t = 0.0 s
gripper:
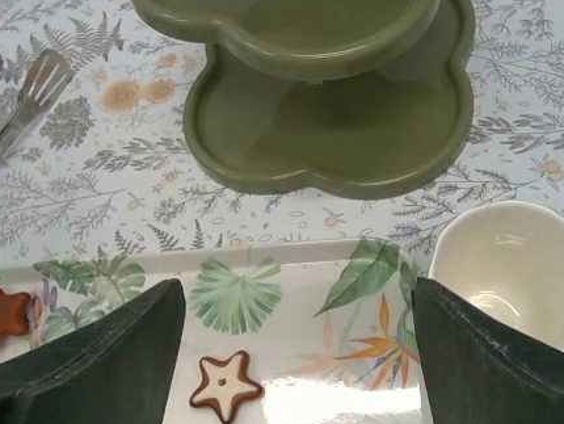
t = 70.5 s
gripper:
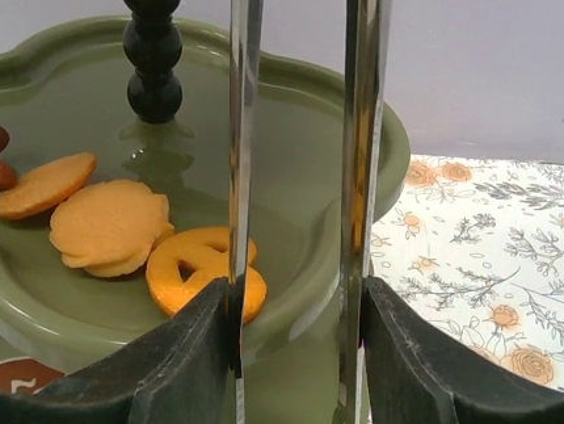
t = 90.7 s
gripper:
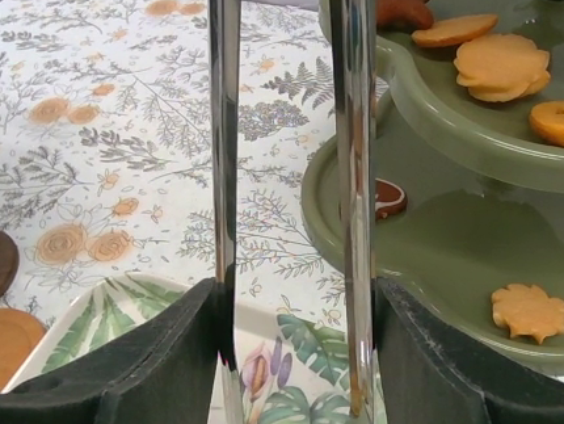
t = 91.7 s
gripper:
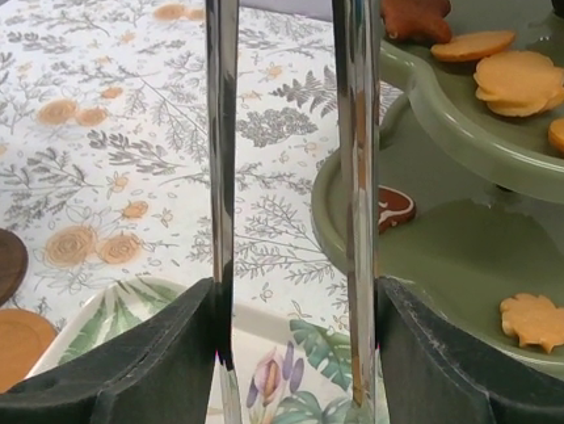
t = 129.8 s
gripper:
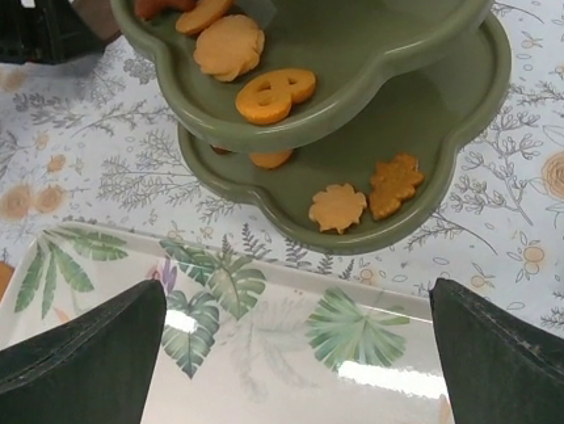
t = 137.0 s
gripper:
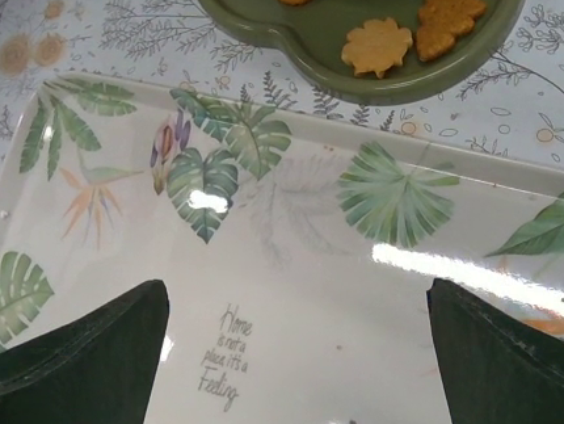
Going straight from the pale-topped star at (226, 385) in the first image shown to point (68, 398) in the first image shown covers 28.8 cm.
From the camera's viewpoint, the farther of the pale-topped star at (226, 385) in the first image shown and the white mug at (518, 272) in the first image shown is the pale-topped star.
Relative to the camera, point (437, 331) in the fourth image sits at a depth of 9.9 cm.
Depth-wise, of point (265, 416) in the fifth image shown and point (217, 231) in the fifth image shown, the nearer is point (265, 416) in the fifth image shown.
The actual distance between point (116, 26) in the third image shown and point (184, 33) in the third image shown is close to 9.2 cm.
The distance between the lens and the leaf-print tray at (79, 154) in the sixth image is 40.7 cm.
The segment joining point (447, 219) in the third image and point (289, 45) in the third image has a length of 27.6 cm.
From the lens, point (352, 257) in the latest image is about 31.1 cm away.
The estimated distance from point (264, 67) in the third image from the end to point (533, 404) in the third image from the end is 50.5 cm.
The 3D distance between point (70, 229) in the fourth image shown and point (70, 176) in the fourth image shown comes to 6.3 cm.
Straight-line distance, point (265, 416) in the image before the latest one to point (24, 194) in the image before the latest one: 33.2 cm.
